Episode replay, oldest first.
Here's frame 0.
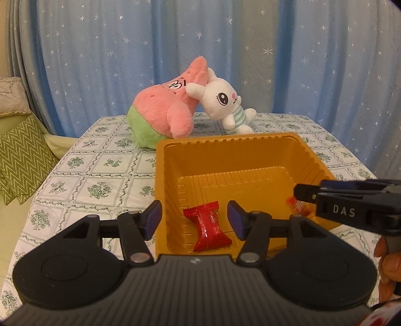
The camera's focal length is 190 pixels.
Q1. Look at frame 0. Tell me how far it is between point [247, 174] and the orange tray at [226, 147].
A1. 6.6 cm.

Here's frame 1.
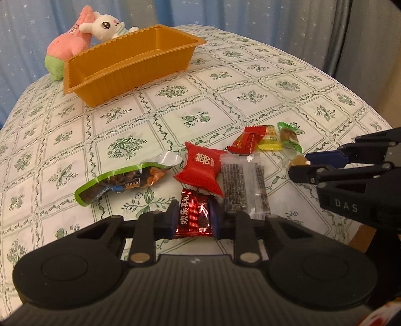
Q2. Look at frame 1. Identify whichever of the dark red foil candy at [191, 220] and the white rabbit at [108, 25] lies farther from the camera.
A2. The white rabbit.

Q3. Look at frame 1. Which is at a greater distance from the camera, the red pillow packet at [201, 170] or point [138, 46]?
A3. Point [138, 46].

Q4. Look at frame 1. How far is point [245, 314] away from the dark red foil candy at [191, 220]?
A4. 10.7 cm.

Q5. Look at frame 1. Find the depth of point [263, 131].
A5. 20.1 cm.

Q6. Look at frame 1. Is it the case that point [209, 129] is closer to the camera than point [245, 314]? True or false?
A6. False.

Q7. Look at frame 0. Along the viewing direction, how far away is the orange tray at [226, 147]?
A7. 32.1 cm.

